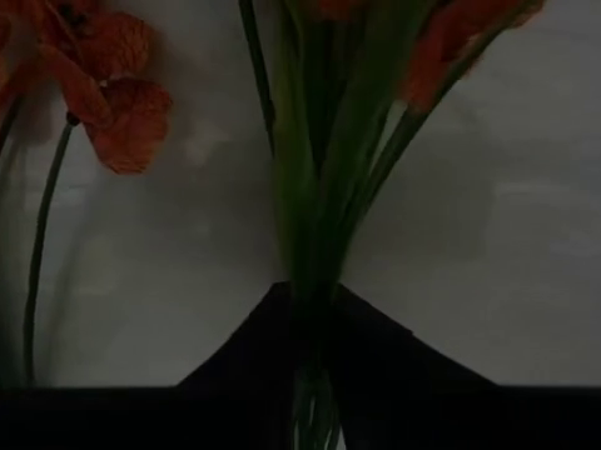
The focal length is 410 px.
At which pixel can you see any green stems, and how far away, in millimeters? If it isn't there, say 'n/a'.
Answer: (x=309, y=238), 89 millimeters
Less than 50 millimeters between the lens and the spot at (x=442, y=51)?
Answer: No
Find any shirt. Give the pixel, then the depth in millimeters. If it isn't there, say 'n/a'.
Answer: n/a
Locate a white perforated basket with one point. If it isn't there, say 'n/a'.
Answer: n/a
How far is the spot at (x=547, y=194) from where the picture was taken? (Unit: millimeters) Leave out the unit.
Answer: 120
